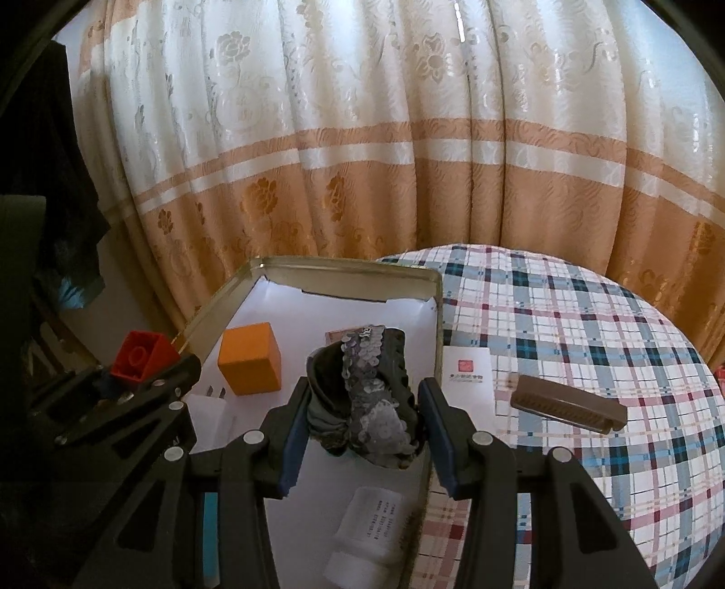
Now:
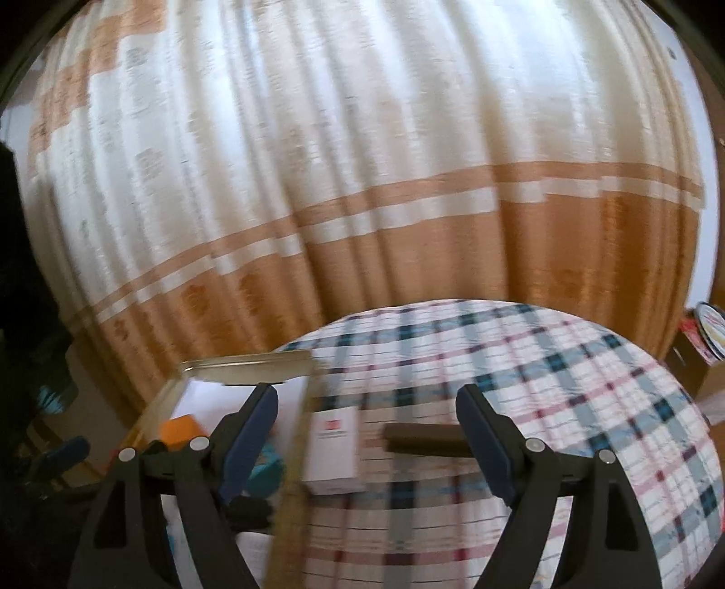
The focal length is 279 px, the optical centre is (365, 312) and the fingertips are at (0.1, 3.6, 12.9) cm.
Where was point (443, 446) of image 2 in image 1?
[579, 415]
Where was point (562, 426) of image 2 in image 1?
[657, 419]
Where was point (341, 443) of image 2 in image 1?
[477, 390]
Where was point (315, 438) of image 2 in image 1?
[447, 379]
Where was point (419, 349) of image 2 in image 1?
[535, 300]
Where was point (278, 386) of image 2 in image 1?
[378, 304]
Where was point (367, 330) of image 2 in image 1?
[477, 265]
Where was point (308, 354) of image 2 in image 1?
[433, 276]
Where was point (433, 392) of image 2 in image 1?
[555, 351]
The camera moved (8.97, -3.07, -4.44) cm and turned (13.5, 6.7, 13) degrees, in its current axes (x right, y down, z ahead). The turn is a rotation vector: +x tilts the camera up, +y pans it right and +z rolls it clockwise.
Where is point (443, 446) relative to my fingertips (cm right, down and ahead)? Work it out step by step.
Match in image 1: (579, 415)
Lens distortion: too large to triangulate
Estimated depth ≈ 19.2 cm
Right of the camera ≈ 6.0 cm
Down from the camera ≈ 10.3 cm
Offset = (right, down, depth) − fingertips = (6.0, 10.3, 19.2) − (0.1, 3.6, 12.9) = (5.9, 6.7, 6.3) cm
Between the fingers? no
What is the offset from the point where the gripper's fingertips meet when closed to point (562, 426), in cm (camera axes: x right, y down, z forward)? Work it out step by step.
Match in image 1: (657, 419)
Lens distortion: too large to triangulate
Estimated depth ≈ 17.8 cm
Right of the camera ≈ 16.6 cm
Down from the camera ≈ 9.6 cm
Offset = (right, down, depth) − fingertips = (16.6, 9.6, 17.8) − (0.1, 3.6, 12.9) = (16.5, 6.0, 4.9) cm
Between the fingers? no
